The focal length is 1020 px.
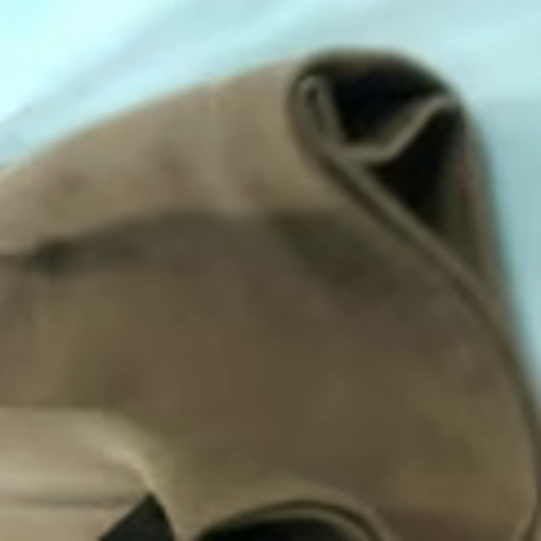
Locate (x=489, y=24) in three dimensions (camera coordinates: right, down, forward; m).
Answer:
(0.036, -0.040, 0.174)

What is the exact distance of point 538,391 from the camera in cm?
18.4

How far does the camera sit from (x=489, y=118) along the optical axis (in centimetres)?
17.8

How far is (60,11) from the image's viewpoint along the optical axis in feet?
0.811

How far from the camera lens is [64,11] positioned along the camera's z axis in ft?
0.807

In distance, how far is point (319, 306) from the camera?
0.657 feet

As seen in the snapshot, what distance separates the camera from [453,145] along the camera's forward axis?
181mm

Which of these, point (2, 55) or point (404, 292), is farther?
point (2, 55)

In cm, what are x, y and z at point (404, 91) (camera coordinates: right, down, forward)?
(2.3, -3.1, 18.5)

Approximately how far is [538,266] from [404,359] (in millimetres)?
30

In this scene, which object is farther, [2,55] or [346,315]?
[2,55]

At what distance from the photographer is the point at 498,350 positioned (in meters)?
0.184

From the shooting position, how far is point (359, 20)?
19.0 centimetres

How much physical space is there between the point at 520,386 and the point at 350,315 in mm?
33

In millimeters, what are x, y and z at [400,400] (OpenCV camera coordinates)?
(24, 24, 193)

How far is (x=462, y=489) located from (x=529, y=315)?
0.110 ft

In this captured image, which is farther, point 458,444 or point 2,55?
point 2,55

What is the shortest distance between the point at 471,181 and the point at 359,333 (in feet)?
0.119

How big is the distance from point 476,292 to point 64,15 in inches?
4.92

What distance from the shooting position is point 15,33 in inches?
10.29
